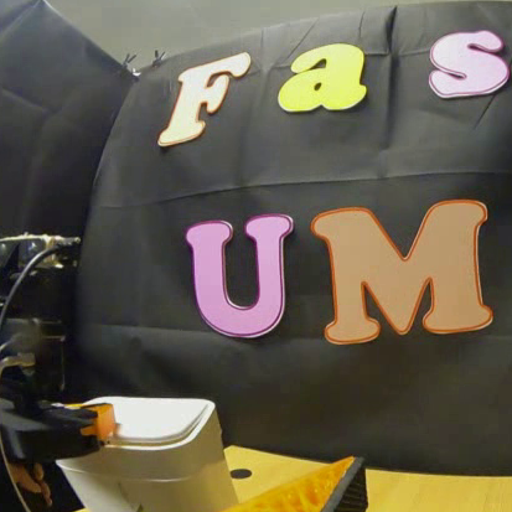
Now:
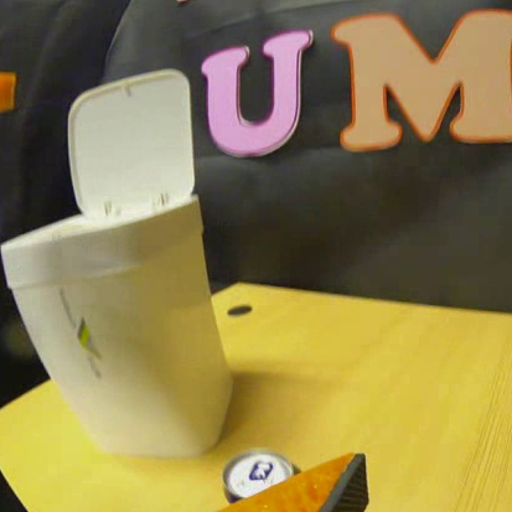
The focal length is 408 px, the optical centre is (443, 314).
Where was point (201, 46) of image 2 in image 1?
[185, 209]
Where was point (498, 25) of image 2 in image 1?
[462, 215]
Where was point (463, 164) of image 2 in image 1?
[436, 351]
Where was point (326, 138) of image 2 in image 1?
[311, 328]
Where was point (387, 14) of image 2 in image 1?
[360, 206]
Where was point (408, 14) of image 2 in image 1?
[379, 204]
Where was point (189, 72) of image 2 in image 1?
[174, 238]
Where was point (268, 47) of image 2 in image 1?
[250, 228]
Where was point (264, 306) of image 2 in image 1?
[262, 471]
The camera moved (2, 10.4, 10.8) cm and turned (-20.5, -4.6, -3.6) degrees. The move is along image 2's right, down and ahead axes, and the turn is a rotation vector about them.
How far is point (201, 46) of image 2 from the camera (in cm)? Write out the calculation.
Match in image 1: (185, 209)
Lens distortion: too large to triangulate
Depth ≈ 61.7 cm
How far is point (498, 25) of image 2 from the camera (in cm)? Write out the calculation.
Match in image 1: (462, 215)
Lens distortion: too large to triangulate
Depth ≈ 55.6 cm
